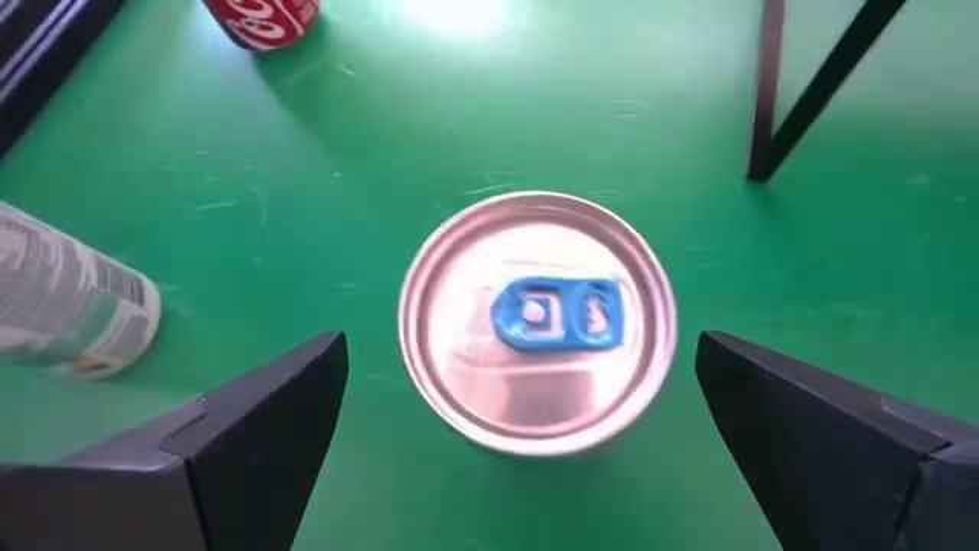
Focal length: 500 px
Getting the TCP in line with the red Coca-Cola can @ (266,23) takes 0.148 meters to the left and 0.095 meters up.
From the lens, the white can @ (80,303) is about 0.210 meters away.
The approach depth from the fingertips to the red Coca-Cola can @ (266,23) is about 0.246 meters.
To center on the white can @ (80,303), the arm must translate left.
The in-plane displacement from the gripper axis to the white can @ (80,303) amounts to 0.185 meters to the left and 0.029 meters down.
